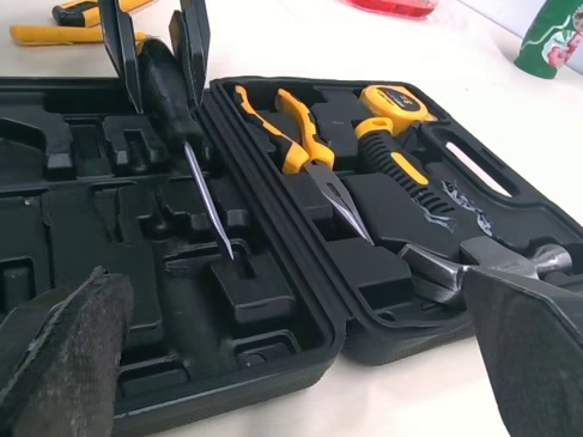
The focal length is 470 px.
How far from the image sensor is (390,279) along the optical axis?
226mm

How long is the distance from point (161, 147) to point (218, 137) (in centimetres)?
3.6

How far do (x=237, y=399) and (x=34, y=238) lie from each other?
122mm

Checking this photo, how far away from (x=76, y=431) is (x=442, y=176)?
0.287 metres

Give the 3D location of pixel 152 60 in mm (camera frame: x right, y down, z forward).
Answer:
(-77, -87, 260)

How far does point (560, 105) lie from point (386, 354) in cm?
48.8

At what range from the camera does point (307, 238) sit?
232mm

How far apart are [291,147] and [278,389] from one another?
156 millimetres

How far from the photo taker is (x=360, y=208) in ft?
0.877

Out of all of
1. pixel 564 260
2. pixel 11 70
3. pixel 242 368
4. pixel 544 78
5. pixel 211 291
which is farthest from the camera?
pixel 544 78

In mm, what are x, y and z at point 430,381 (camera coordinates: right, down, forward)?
(64, 75, 218)

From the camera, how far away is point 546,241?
0.291 metres

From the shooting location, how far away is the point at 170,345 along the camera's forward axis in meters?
0.186

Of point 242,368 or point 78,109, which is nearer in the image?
point 242,368

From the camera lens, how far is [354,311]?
0.203 meters

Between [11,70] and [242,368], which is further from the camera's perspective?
[11,70]

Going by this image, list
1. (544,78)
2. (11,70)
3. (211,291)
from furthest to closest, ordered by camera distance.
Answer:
(544,78)
(11,70)
(211,291)

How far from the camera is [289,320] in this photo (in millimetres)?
208

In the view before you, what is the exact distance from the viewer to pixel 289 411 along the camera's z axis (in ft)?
0.621

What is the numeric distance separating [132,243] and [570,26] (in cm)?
61.7

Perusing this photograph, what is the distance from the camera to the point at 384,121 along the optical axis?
346 millimetres

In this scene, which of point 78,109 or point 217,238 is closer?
point 217,238

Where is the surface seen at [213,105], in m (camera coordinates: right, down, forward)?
(-0.052, -0.074, 0.312)
